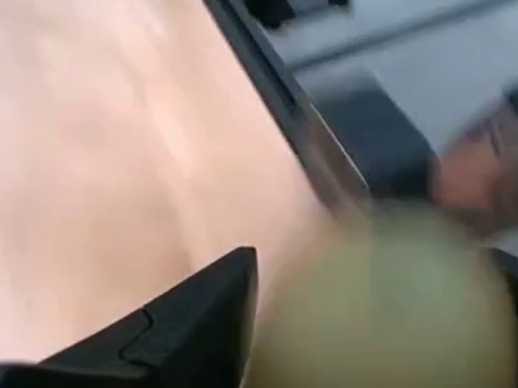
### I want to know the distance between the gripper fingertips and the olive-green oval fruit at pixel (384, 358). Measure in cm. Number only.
3.4

